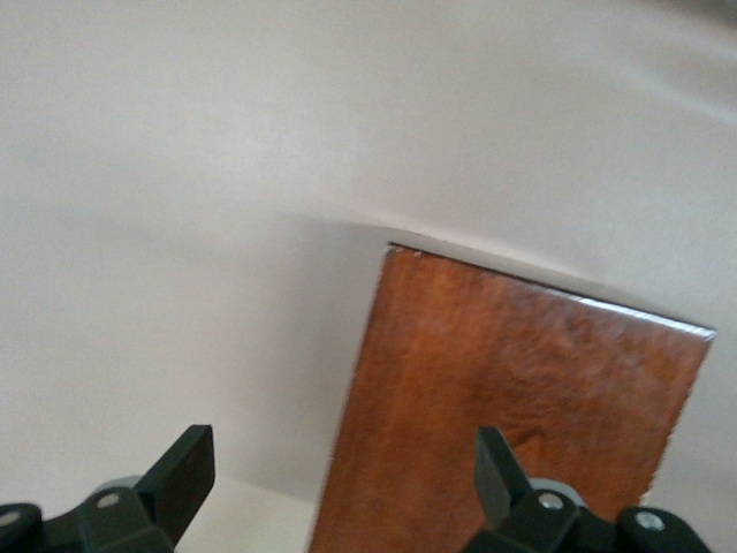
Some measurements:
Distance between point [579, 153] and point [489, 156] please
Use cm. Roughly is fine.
about 10 cm

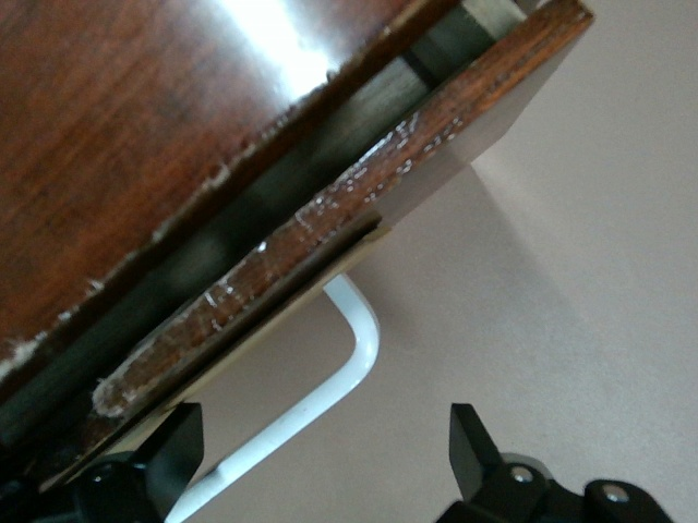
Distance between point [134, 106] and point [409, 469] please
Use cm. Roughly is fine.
about 27 cm

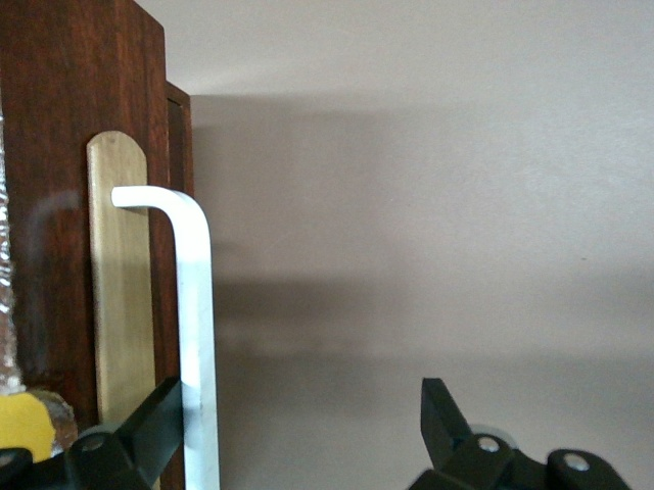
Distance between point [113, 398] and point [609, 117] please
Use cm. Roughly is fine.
about 30 cm

